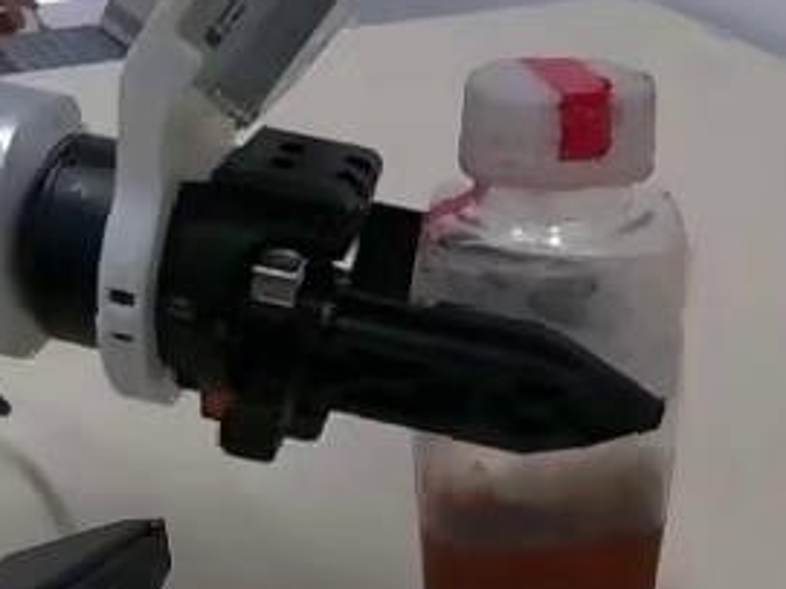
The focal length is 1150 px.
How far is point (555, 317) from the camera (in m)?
0.23
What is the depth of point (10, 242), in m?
0.25
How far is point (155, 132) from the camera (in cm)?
23.1
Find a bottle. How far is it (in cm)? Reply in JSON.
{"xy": [540, 546], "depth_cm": 25.2}
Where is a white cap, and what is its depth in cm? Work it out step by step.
Location: (552, 126)
Edges: (462, 124), (654, 124)
Size in the image = 654 - 462 = 192 px
True size: about 3.8 cm
Depth = focal length * true size / size in the image = 1150 * 3.8 / 192 = 22.8 cm
